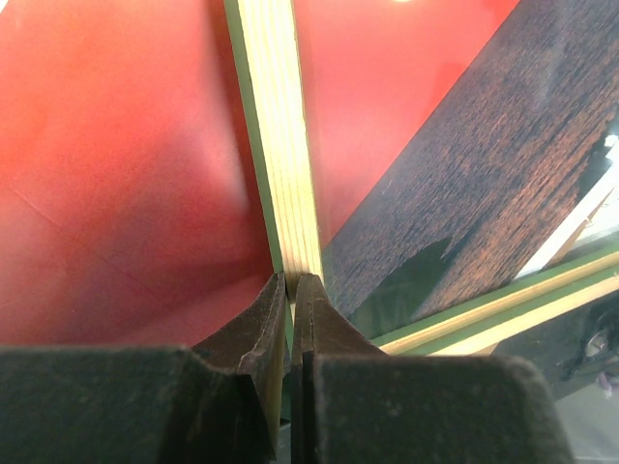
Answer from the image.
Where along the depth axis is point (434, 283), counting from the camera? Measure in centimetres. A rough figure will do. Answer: around 21cm
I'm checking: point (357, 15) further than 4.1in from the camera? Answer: yes
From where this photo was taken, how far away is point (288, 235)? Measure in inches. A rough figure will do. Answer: around 6in
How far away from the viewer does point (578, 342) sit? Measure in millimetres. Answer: around 326mm
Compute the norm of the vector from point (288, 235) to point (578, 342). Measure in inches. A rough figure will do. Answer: around 12in
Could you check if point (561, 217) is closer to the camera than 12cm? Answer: no
